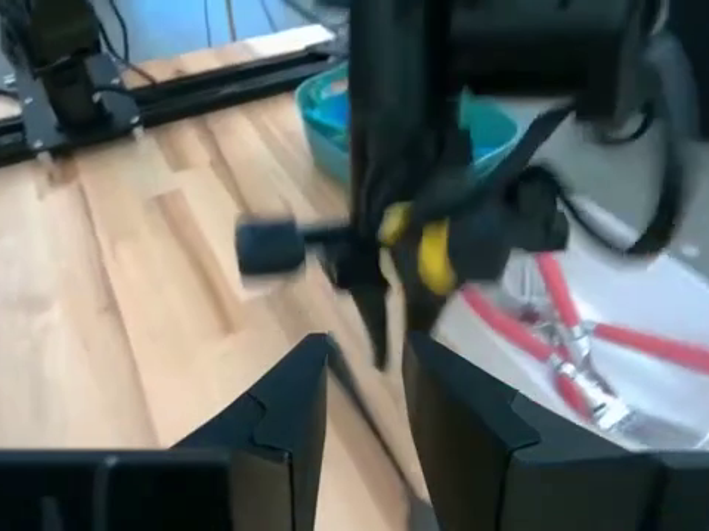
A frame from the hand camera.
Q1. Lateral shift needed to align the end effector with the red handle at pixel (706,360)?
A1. Right: 23.1 cm.

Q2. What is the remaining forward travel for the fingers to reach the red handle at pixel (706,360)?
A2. About 16.6 cm.

